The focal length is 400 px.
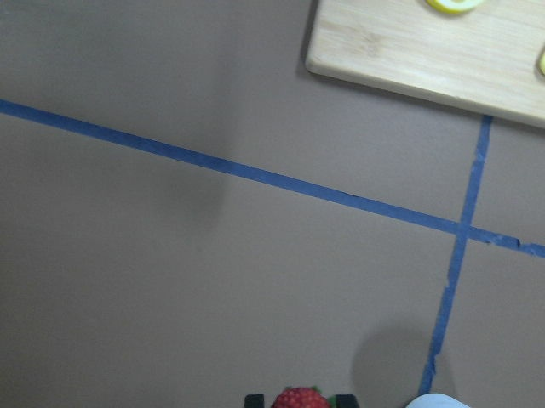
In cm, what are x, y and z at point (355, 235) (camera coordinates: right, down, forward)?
(6.5, 2.3, 31.1)

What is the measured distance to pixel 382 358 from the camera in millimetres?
309

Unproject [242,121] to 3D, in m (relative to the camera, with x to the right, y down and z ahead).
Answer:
(-0.024, -0.066, 0.307)

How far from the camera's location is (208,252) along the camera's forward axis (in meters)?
0.302

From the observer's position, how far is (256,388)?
300 millimetres

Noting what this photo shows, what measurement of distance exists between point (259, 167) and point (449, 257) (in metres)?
0.167

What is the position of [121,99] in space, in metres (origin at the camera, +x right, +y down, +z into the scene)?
(-0.115, -0.082, 0.301)

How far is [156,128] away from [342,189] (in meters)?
0.151

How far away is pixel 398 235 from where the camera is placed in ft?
1.029

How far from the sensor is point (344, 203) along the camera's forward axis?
1.020 ft

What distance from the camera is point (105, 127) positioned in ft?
0.983

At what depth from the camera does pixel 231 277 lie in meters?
0.302

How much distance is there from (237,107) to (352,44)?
0.100 metres

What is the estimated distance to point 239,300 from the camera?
0.991ft

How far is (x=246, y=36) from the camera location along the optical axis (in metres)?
0.310

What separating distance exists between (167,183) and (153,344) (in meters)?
0.122

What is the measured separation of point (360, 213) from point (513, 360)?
0.172 meters

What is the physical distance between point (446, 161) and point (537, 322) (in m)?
0.151
